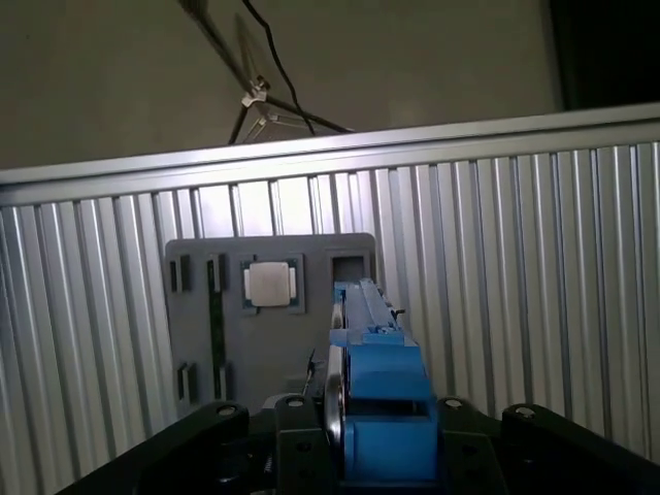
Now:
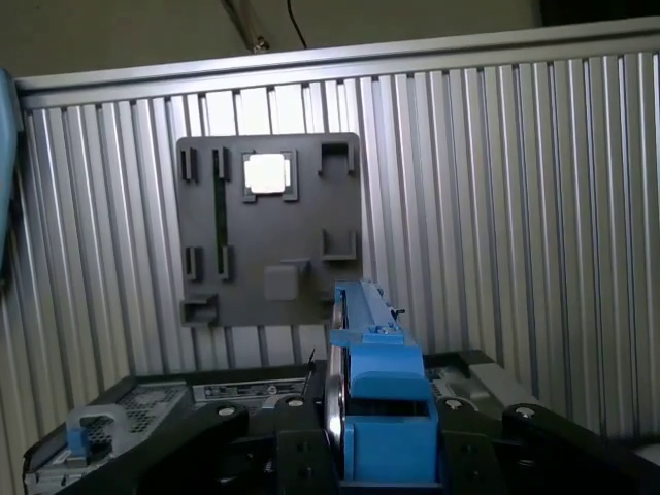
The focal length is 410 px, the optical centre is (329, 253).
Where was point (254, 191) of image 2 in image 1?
[255, 304]
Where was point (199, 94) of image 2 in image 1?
[191, 188]
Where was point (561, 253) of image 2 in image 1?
[604, 363]
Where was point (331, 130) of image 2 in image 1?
[343, 230]
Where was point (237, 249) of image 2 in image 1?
[236, 365]
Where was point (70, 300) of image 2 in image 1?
[47, 423]
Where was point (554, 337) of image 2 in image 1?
hidden
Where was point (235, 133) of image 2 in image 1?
[233, 234]
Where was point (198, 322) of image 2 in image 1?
hidden
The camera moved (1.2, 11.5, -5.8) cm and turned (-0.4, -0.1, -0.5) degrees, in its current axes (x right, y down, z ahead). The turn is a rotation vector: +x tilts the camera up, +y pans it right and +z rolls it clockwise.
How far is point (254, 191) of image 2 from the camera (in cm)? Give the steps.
Match in image 1: (255, 304)
Lens distortion: small
Without the rotation = (255, 304) rotated by (0.4, 0.1, 0.5) degrees = (255, 300)
Parallax in y = 300 - 191 = 109 px
Pixels from centre = 300 - 253 = 47 px
Depth = (focal length · move down - pixels from centre · move ahead) / parallax = (410 · 11.5 - 47 · (-5.8)) / 109 = (4715 - (-272.6)) / 109 = 4987.6 / 109 = 45.8 cm
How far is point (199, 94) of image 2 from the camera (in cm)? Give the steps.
Match in image 1: (191, 188)
Lens distortion: small
Without the rotation = (191, 188) rotated by (0.4, 0.1, 0.5) degrees = (192, 184)
Parallax in y = 184 - 94 = 90 px
Pixels from centre = 184 - 253 = -69 px
Depth = (focal length · move down - pixels from centre · move ahead) / parallax = (410 · 11.5 - (-69) · (-5.8)) / 90 = (4715 - 400.2) / 90 = 4314.8 / 90 = 47.9 cm
